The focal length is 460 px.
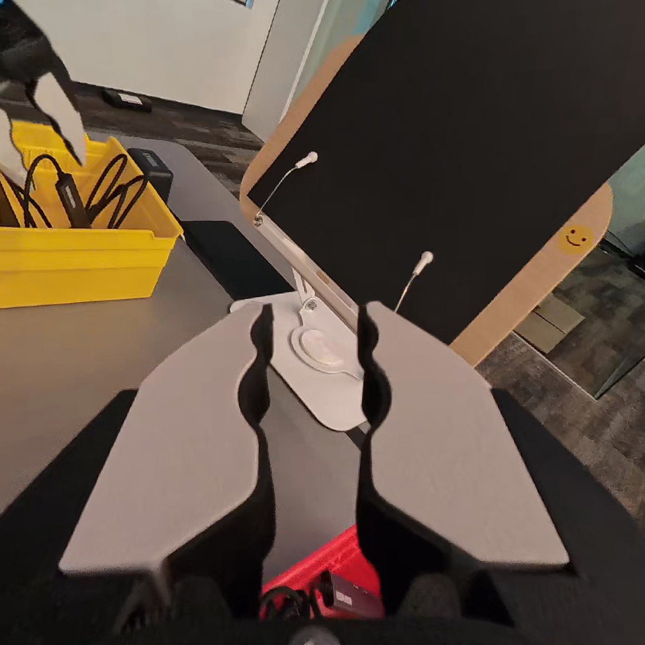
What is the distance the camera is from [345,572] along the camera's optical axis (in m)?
0.36

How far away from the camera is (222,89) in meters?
3.46

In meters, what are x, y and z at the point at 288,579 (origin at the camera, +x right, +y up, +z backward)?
(-0.019, -0.150, -0.266)

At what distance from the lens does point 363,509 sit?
0.242 feet

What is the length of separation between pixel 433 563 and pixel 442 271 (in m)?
0.38

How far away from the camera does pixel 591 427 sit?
2314mm

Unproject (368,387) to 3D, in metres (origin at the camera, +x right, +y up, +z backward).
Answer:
(0.010, -0.014, -0.100)

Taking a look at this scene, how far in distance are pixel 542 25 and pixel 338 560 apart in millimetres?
496

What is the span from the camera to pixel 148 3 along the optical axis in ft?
9.12

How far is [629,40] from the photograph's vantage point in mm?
408

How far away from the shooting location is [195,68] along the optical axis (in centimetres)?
321.4

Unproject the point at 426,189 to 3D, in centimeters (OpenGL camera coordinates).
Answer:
(9.8, 12.5, -44.0)

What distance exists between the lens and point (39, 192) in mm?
573

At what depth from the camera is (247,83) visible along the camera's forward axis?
3553mm
